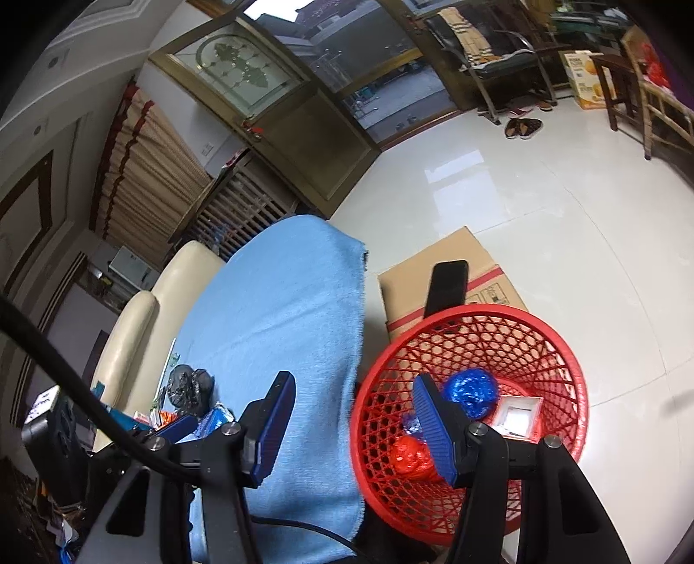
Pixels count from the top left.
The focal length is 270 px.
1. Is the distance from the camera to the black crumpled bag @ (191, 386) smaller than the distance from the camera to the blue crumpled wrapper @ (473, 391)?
no
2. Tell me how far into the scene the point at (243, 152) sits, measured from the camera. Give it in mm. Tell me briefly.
The point at (243, 152) sits 1876 millimeters from the camera.
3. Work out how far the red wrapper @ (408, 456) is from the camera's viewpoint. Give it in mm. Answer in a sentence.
From the look of it, the red wrapper @ (408, 456) is 259 millimeters from the camera.
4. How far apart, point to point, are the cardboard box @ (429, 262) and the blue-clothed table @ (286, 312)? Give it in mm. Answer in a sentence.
In the real scene, the cardboard box @ (429, 262) and the blue-clothed table @ (286, 312) are separated by 299 millimeters, point to point.
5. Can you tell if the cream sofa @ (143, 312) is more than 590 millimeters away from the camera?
yes
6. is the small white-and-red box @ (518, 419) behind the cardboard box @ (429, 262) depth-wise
no
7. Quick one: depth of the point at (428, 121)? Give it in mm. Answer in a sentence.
The point at (428, 121) lies at roughly 2037 millimeters from the camera.
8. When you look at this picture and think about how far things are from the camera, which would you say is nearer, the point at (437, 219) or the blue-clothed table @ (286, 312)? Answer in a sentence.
Checking the point at (437, 219) against the blue-clothed table @ (286, 312), the one with less depth is the blue-clothed table @ (286, 312).
